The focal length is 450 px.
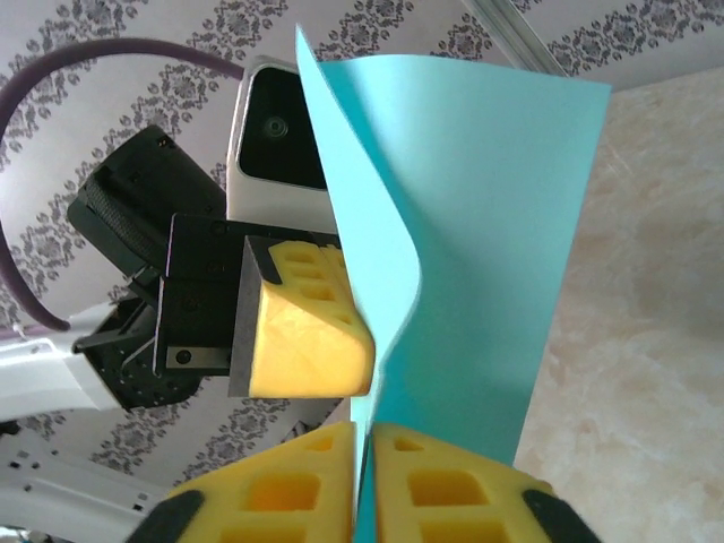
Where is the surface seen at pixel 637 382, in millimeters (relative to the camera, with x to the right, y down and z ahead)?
(219, 85, 351)

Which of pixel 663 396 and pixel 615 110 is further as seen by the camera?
pixel 615 110

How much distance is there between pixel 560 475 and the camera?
1.149 feet

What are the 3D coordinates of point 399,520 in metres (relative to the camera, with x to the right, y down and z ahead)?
(0.005, 0.032, 0.057)

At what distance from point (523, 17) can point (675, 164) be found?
0.387 meters

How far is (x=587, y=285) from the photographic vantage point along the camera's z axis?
46.0 centimetres

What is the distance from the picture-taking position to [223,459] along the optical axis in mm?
751

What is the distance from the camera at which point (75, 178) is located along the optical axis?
0.621 metres

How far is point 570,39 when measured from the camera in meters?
0.676

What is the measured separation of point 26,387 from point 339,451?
1.005ft

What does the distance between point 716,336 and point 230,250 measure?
0.355 metres

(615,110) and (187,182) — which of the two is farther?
(615,110)

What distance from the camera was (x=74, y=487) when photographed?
0.376 meters

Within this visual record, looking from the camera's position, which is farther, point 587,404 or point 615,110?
point 615,110

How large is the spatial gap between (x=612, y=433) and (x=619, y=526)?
6.8 cm

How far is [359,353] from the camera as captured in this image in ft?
0.368

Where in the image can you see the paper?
(487, 226)

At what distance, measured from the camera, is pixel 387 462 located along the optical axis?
0.072 metres
